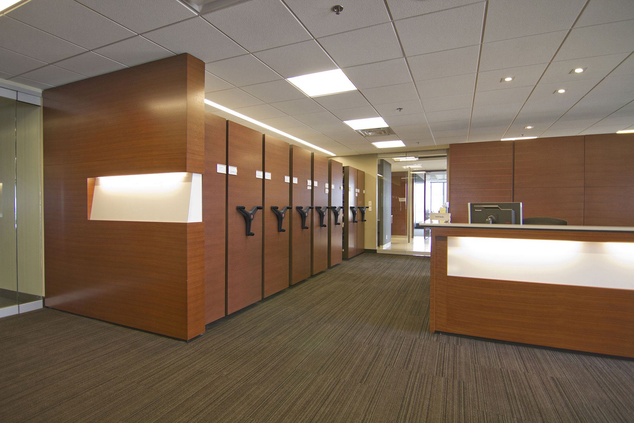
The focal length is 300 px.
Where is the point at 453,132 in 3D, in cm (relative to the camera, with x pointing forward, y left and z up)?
(609, -274, 159)

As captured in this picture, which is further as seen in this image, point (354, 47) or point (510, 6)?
point (354, 47)

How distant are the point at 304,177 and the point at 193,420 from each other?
369 centimetres

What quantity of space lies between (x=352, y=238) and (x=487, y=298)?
15.2 ft

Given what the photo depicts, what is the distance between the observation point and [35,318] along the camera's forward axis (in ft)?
11.1

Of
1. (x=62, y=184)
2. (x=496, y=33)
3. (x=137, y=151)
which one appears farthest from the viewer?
(x=62, y=184)

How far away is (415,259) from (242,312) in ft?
17.0

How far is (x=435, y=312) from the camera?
3062 mm

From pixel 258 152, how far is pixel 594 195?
6.16m

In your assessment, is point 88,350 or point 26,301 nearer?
point 88,350

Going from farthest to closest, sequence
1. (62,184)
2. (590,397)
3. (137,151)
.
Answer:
(62,184)
(137,151)
(590,397)

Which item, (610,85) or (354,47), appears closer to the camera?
(354,47)

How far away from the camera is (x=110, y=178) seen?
3.30m

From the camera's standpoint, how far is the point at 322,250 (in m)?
5.72

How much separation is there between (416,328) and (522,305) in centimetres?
101

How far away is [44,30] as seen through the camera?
2510 millimetres

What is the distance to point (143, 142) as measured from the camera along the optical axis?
118 inches

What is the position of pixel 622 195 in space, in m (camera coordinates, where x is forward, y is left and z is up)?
(5.44, -5.51, 0.30)

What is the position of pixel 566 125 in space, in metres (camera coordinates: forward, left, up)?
(5.48, -4.53, 1.56)

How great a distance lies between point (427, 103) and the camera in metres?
4.32

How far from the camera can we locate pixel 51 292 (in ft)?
12.2

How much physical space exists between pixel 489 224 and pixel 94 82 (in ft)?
14.7

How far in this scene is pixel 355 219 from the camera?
7.48m
